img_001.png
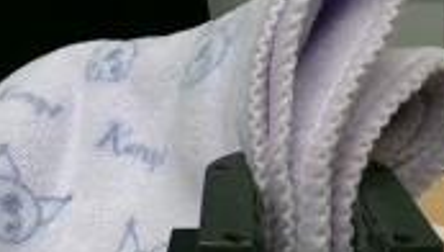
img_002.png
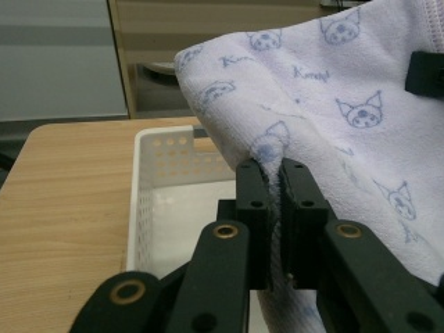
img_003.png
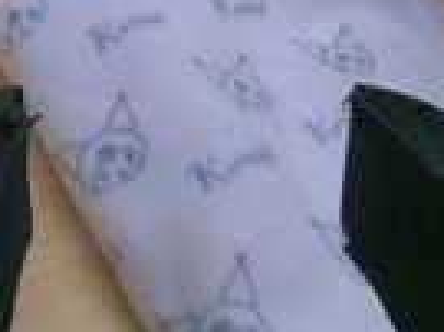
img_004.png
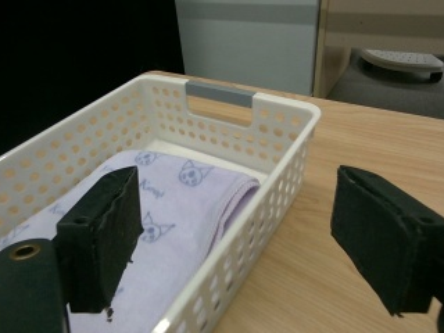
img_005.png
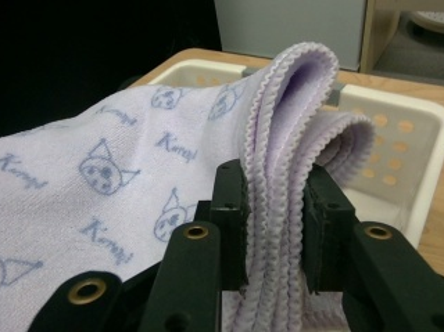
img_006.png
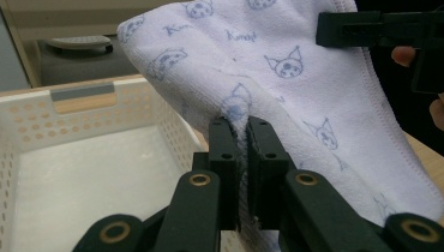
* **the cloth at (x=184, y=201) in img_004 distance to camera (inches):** 10
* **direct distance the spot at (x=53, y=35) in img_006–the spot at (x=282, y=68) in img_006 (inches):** 56
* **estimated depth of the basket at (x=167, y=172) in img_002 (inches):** 15
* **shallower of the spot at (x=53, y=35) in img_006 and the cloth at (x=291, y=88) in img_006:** cloth at (x=291, y=88) in img_006
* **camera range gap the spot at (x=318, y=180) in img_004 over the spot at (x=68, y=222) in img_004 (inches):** 9
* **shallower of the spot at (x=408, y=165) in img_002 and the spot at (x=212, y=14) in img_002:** spot at (x=408, y=165) in img_002
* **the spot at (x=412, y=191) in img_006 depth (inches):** 7
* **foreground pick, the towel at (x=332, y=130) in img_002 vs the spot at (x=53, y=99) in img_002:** towel at (x=332, y=130) in img_002
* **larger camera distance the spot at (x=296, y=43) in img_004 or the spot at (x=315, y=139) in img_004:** spot at (x=296, y=43) in img_004
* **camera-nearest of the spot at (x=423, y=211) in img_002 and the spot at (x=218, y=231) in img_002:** spot at (x=218, y=231) in img_002
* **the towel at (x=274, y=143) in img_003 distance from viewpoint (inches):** 8
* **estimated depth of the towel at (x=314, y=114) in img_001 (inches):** 4
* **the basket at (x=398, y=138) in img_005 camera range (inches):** 7
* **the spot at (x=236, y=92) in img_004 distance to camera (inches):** 11
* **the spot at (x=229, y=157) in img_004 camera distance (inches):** 13
